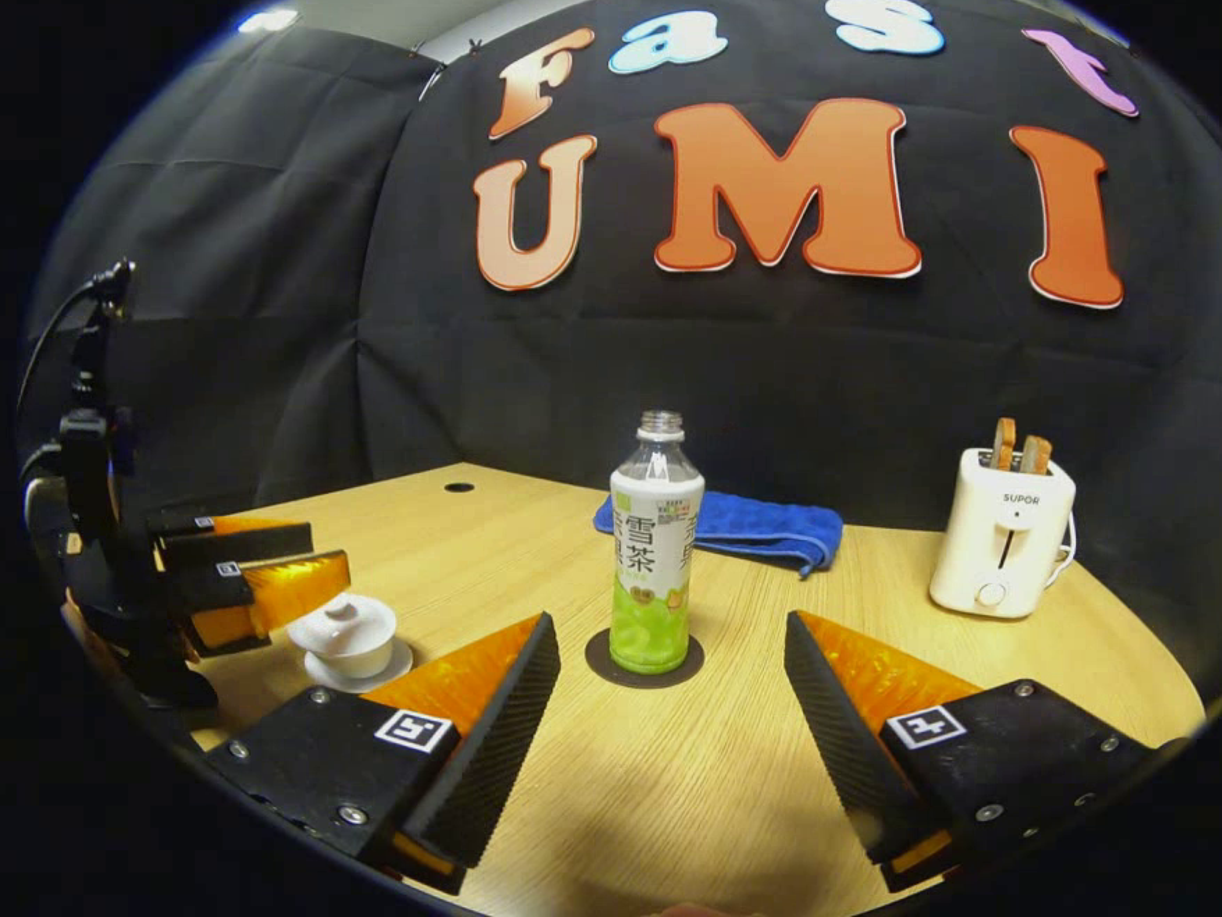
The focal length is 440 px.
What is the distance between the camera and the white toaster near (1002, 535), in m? Looks like 0.288 m.
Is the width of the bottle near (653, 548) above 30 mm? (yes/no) yes
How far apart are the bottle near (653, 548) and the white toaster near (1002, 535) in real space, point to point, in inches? About 11.6 in apart.
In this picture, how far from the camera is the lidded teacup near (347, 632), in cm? Close to 19.7 cm.
